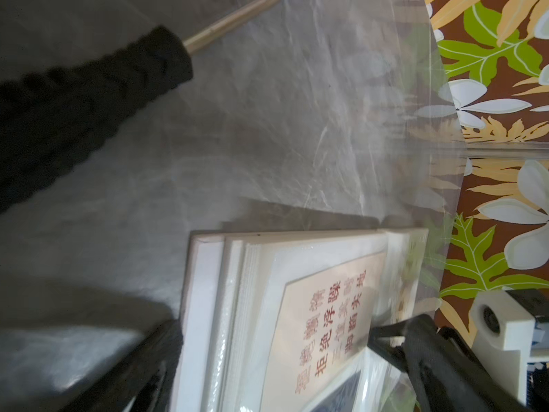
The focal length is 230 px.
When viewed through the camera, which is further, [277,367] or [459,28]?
[459,28]

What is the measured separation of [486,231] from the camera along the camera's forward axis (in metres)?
0.586

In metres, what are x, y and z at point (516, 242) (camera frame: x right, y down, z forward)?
(0.615, 0.088, 0.541)

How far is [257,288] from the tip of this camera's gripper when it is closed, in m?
0.037

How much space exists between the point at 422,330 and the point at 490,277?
0.722 m

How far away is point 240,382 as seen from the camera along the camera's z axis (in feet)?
0.434

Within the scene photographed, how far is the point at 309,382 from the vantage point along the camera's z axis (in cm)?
18.3

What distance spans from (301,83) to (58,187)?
0.368 ft

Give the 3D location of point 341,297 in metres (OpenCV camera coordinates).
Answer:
(0.058, 0.073, 0.194)

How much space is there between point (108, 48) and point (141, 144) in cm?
2.6

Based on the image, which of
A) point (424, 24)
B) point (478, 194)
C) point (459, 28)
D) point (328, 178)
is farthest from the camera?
point (478, 194)

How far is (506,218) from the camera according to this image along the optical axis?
1.843 feet

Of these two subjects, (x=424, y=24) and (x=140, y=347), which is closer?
(x=140, y=347)

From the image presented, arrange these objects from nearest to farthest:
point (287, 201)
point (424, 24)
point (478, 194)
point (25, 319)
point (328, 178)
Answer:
1. point (25, 319)
2. point (287, 201)
3. point (328, 178)
4. point (424, 24)
5. point (478, 194)

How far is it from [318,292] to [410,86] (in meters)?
0.225

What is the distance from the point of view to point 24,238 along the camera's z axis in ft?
0.222

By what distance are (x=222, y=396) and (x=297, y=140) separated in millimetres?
136

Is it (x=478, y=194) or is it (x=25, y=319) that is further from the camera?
(x=478, y=194)

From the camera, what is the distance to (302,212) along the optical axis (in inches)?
5.75

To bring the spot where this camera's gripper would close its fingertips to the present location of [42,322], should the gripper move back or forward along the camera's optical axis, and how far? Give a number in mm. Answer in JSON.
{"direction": "back", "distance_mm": 22}

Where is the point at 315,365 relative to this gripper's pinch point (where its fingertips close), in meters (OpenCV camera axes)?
(0.026, 0.071, 0.089)

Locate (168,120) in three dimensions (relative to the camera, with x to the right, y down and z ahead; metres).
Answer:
(-0.038, -0.029, 0.087)

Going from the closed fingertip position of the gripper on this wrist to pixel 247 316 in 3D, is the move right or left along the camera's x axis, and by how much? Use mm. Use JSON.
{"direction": "left", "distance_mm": 21}

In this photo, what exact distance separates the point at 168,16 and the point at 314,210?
0.380 ft

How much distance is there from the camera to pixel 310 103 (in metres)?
0.135

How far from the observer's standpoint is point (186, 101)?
0.293 feet

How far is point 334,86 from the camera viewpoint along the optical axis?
0.488 ft
